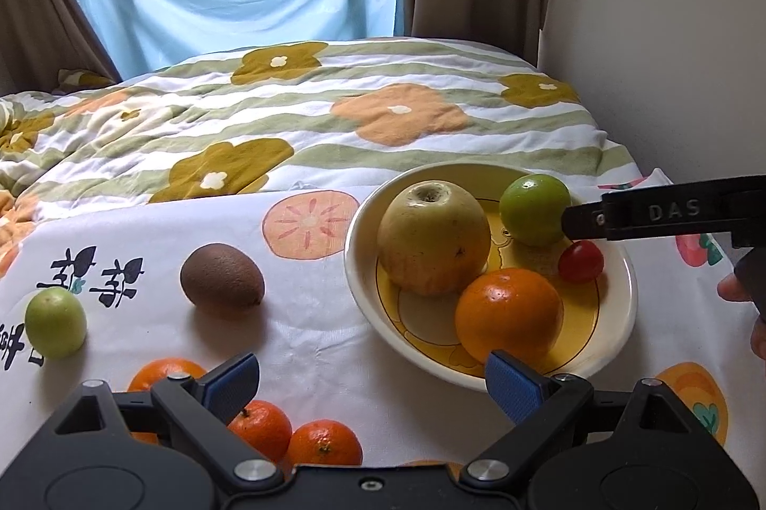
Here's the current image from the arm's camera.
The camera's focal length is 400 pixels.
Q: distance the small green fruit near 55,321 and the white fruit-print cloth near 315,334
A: 7.4in.
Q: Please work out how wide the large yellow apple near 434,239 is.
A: 2.7in.
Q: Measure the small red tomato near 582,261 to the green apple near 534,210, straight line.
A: 1.9in.
